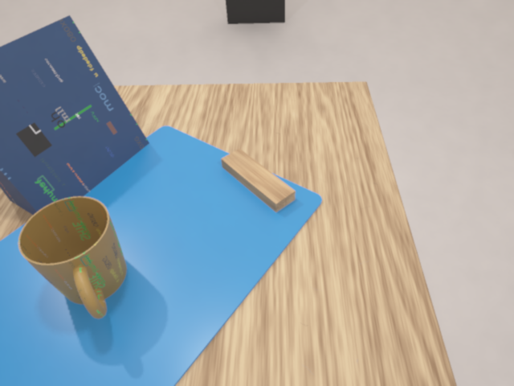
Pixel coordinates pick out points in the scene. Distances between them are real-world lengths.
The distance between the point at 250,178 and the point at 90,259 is 18.9cm.
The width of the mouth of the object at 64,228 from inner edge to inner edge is 6.8cm.
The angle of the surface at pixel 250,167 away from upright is 90°.
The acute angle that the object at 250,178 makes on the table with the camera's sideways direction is 50°.
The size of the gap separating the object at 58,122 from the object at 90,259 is 6.5cm.
